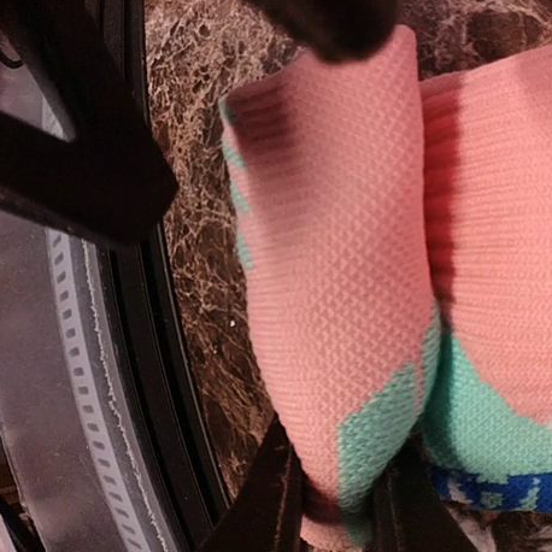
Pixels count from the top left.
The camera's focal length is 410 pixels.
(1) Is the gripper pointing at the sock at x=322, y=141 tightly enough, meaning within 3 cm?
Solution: No
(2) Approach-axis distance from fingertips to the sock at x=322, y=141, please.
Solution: Roughly 0.013 m.
